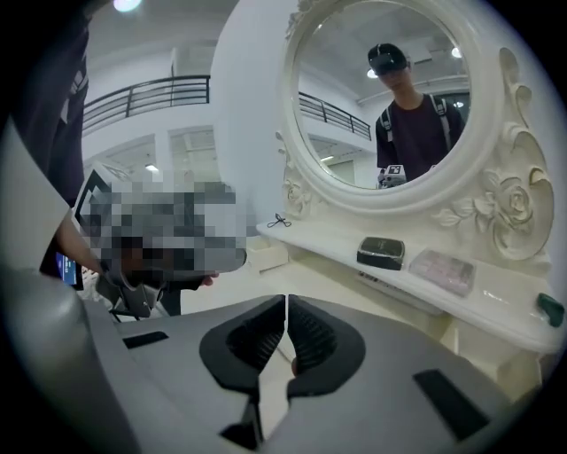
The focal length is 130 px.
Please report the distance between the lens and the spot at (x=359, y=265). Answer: Approx. 7.0 in
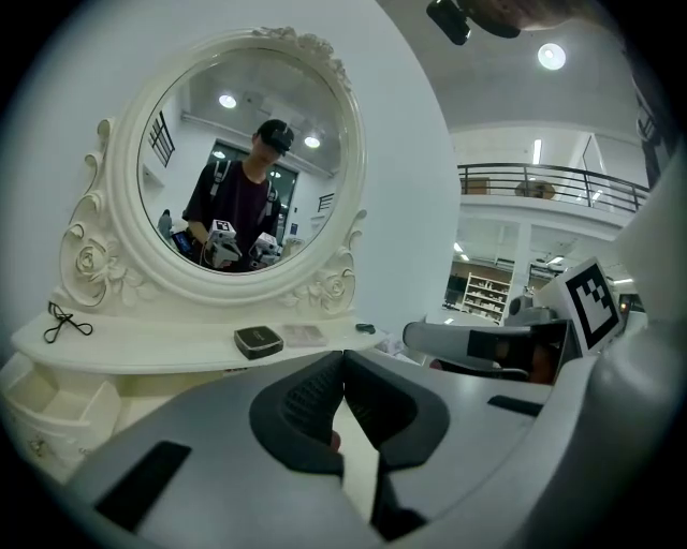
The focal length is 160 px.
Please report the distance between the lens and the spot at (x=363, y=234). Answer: Approx. 19.0 in
